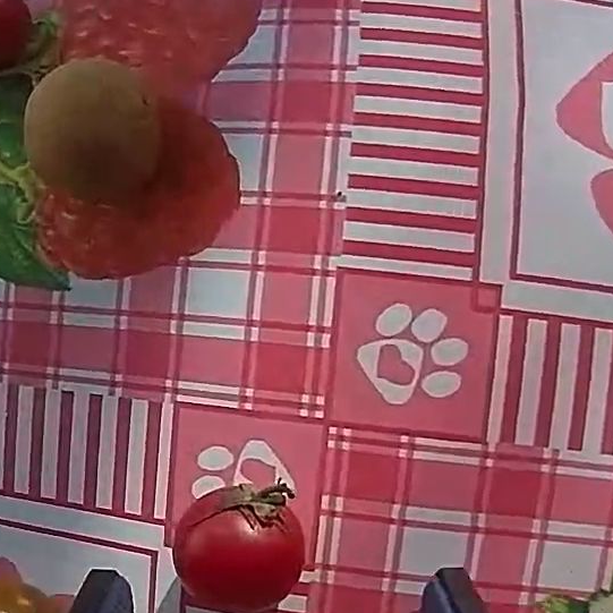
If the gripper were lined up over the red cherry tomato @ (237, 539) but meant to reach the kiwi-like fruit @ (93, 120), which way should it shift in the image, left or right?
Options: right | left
left
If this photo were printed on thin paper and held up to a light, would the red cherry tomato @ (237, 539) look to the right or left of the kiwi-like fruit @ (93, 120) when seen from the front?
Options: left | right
right
